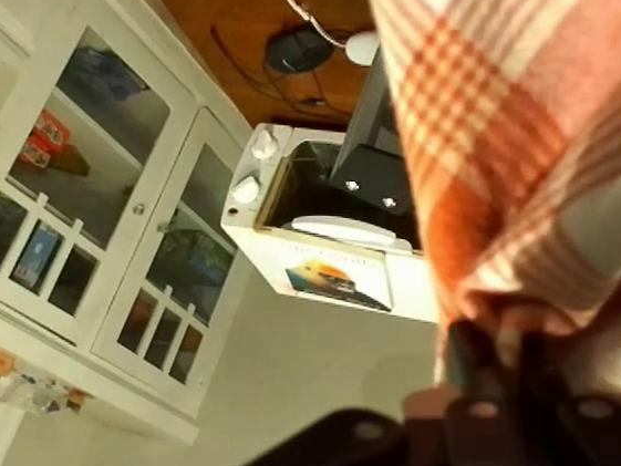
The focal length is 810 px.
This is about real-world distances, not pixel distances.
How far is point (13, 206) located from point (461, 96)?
7.033ft

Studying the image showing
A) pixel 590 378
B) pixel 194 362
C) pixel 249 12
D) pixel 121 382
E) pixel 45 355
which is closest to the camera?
pixel 590 378

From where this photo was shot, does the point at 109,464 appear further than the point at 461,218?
Yes

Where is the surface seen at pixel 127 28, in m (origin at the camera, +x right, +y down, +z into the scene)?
(-0.537, -0.601, 2.470)

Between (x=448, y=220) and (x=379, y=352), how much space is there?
237.1cm

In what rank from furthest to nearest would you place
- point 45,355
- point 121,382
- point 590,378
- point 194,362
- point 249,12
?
1. point 194,362
2. point 121,382
3. point 45,355
4. point 249,12
5. point 590,378

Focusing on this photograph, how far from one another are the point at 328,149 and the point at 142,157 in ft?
4.985

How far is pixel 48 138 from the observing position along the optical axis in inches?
92.62

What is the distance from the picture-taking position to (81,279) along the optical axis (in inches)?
91.82

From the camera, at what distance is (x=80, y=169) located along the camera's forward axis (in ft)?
8.328

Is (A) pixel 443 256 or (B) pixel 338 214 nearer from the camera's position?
(A) pixel 443 256

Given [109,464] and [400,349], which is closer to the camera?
[400,349]

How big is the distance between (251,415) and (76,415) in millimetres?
660

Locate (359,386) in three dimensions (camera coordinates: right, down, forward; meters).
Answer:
(0.152, 0.478, 2.481)

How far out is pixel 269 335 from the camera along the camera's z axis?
9.067 feet

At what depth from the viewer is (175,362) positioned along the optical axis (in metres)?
2.672

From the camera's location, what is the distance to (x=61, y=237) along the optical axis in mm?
2275

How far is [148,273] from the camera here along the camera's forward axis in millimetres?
2561

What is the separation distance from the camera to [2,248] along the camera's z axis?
2.125m

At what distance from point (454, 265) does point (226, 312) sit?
9.012ft

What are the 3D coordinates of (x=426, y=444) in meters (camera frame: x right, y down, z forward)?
(0.018, 0.032, 0.122)

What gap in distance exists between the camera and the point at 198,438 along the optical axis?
269.2 centimetres

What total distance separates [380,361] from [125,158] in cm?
100.8
